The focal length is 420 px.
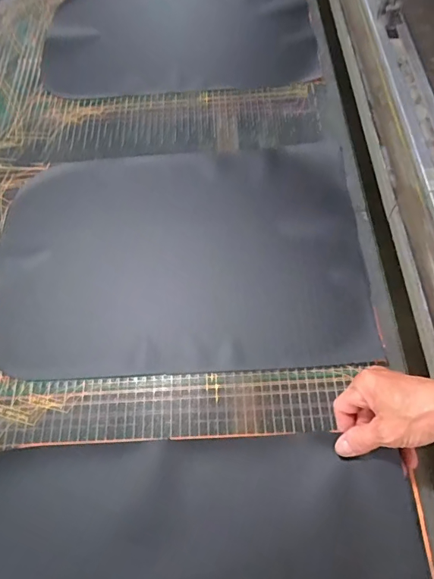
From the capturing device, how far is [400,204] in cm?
55.3

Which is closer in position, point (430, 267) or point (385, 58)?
point (430, 267)

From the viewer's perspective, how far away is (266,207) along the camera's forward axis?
1.903 ft

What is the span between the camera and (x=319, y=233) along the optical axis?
547 millimetres

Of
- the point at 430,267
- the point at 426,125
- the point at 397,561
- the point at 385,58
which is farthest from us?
the point at 385,58

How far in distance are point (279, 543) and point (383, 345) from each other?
24.4 cm

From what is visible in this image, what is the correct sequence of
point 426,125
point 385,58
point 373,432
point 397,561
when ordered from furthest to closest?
1. point 385,58
2. point 426,125
3. point 397,561
4. point 373,432

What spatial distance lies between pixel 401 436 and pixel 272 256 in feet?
0.86

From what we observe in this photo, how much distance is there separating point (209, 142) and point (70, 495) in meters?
0.50

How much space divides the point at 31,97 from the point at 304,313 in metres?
0.58

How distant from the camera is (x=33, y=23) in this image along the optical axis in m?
0.79

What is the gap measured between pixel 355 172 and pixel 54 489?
0.54 metres

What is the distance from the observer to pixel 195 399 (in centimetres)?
47.0

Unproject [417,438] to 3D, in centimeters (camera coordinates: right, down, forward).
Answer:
(17.7, 13.1, 37.5)

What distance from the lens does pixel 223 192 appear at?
593mm

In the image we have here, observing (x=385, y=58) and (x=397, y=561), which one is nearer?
(x=397, y=561)

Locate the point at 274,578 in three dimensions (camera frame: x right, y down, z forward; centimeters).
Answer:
(6.0, 30.4, 45.4)

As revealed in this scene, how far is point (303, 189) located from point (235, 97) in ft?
0.70

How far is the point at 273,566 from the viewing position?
459mm

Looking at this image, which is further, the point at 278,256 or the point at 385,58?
the point at 385,58

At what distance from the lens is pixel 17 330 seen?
1.689 feet

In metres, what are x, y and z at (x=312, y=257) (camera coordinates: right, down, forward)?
(0.122, -0.042, 0.536)

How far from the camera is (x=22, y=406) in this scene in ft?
1.57
